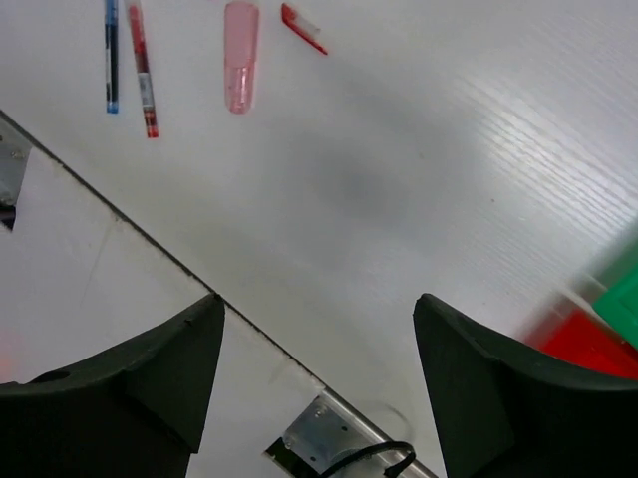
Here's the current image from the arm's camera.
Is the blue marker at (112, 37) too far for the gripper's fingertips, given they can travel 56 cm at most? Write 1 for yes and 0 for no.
0

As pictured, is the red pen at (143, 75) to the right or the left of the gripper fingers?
Left

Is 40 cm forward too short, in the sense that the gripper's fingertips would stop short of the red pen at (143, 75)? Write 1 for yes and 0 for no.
0

